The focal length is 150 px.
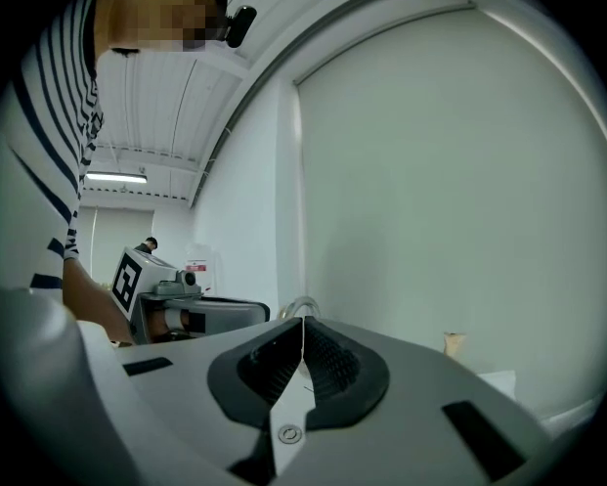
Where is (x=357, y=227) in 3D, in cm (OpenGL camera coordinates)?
(19.7, 5.7, -52.1)

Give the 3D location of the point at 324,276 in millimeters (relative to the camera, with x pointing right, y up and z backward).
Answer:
(87, -141, -611)

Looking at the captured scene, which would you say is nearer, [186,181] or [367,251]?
[367,251]

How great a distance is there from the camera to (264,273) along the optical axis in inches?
25.60

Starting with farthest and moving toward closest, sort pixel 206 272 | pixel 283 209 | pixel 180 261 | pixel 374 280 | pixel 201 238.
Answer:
1. pixel 180 261
2. pixel 201 238
3. pixel 206 272
4. pixel 283 209
5. pixel 374 280

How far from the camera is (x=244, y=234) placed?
0.824 metres

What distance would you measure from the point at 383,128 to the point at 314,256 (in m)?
0.608

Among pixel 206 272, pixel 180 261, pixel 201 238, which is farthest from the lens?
pixel 180 261

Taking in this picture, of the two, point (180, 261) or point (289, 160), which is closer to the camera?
point (289, 160)

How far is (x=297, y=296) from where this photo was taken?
0.656m

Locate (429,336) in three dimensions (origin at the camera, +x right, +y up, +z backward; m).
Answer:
(0.378, -0.281, -0.315)

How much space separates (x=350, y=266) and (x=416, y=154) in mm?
456

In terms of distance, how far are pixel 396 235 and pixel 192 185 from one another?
12.275ft

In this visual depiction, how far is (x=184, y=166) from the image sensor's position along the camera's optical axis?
74.09 inches

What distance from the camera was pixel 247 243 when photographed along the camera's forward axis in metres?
0.785

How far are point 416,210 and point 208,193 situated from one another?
7.790 feet

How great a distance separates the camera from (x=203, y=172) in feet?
6.792

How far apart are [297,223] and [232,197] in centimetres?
67.2

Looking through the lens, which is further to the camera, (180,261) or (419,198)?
(180,261)

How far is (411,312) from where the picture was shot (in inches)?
14.49

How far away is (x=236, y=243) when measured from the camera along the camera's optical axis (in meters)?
0.919

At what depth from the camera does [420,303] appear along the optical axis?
352mm

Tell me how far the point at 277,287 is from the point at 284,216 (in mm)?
308
